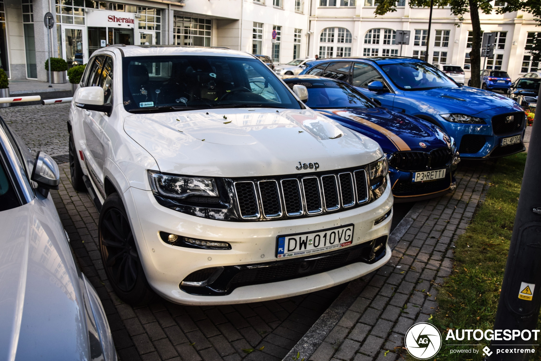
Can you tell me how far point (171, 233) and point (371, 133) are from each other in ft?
11.9

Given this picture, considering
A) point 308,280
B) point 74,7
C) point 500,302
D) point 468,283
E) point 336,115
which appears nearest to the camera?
point 500,302

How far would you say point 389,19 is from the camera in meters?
49.2

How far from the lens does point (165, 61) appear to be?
4.30 meters

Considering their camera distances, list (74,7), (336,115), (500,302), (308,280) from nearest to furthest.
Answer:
1. (500,302)
2. (308,280)
3. (336,115)
4. (74,7)

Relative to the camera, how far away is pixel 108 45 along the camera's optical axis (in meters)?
5.56

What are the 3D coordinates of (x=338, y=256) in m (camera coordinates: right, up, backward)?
(0.47, -0.52, -3.21)

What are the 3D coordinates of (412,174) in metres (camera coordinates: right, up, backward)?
(1.69, 0.07, -5.52)

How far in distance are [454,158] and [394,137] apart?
0.94 meters

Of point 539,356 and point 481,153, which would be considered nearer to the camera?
point 539,356

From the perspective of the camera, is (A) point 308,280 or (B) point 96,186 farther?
(B) point 96,186

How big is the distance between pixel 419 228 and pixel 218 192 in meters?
3.15

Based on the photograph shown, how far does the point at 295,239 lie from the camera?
9.52 feet

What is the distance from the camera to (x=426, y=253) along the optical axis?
14.9ft

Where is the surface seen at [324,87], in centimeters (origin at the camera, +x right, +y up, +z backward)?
(84, 146, -727)

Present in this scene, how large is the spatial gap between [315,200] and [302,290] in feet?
1.92

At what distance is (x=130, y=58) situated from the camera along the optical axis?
4227 mm

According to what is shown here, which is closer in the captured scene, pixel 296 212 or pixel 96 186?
pixel 296 212

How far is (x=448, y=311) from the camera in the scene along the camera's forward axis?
135 inches

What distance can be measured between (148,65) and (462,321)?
3.31 metres

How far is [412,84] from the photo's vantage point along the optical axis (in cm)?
830

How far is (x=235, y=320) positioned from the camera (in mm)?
3352

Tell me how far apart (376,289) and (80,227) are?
10.2ft
